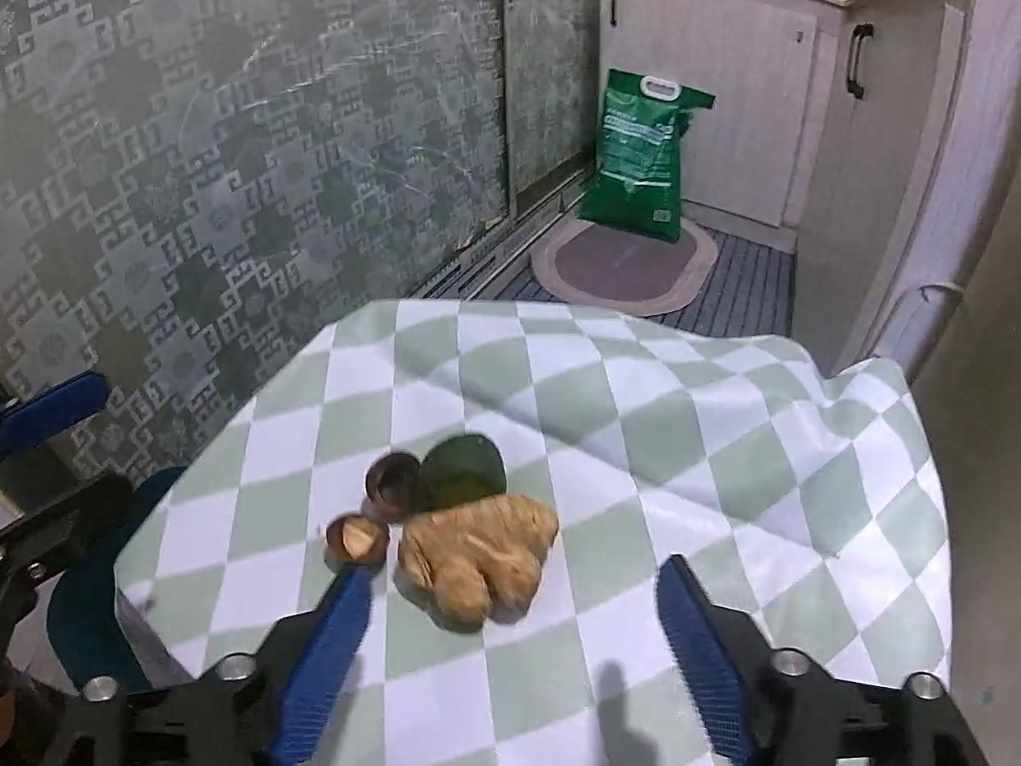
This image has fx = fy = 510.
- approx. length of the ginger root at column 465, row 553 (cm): 4
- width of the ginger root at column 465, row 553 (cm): 3
